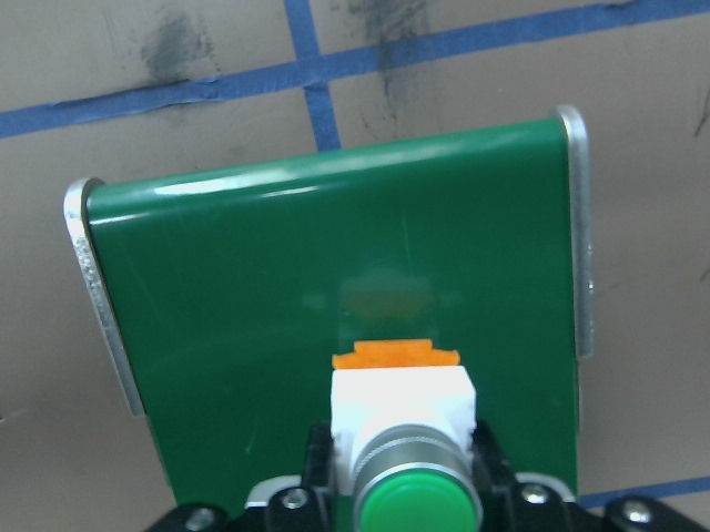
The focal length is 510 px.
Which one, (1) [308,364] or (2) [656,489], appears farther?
(2) [656,489]

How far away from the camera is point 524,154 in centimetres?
15.7

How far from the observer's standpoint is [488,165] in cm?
15.8

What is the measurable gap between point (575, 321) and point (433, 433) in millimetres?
71

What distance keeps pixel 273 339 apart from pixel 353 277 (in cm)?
3.5

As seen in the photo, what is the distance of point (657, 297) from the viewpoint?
0.803 ft

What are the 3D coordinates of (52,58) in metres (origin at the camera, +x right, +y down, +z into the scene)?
(-0.128, -0.085, 0.212)

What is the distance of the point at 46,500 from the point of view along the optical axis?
27.9cm

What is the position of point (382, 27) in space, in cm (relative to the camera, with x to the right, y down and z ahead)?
(0.9, -9.6, 20.9)

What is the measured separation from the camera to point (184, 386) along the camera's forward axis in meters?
0.178

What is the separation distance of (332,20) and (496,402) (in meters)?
0.162

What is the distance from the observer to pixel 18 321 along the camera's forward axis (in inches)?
9.75

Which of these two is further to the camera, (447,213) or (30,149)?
(30,149)

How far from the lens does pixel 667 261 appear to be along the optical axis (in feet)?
0.785

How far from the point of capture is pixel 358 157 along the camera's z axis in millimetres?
160

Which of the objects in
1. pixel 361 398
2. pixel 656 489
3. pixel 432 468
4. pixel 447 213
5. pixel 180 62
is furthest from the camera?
pixel 656 489

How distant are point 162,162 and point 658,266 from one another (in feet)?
0.760

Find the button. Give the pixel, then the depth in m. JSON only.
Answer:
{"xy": [405, 431], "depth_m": 0.131}
